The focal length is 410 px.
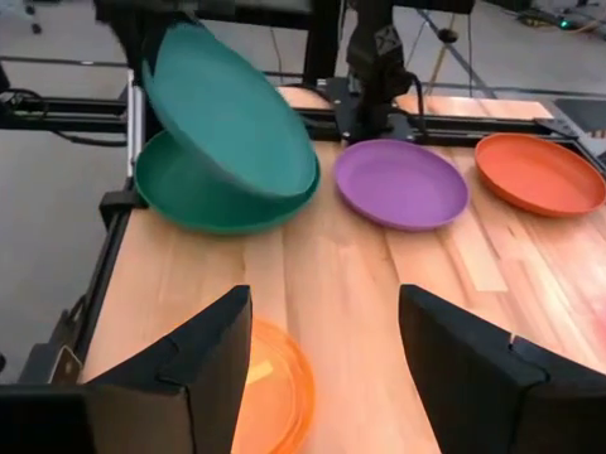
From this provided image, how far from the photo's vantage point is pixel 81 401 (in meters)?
0.034

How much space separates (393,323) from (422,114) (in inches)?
16.62

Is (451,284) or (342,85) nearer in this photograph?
(451,284)

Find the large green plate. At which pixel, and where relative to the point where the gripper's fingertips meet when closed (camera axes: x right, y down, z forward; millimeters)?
[212, 201], offset (-130, -54, 442)

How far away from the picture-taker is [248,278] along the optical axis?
48.0 centimetres

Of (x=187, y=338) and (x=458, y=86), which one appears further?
(x=458, y=86)

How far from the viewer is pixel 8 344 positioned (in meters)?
1.161

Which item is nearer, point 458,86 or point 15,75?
point 15,75

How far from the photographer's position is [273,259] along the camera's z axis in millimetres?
504

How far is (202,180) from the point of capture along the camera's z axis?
576 millimetres

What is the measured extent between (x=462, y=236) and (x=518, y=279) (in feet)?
0.288

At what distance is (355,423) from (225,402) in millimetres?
336

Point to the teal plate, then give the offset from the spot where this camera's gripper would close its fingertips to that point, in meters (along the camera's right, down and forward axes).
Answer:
[227,114], offset (-0.104, -0.162, 0.408)

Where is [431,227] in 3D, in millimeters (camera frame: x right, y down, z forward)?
(170, 1, 547)

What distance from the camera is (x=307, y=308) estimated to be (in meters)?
0.458

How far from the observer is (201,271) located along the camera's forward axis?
0.480m

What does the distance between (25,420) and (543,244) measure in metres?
0.645

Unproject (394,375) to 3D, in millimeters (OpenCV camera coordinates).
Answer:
(92, 149, 411)

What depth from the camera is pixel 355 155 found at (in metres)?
0.638
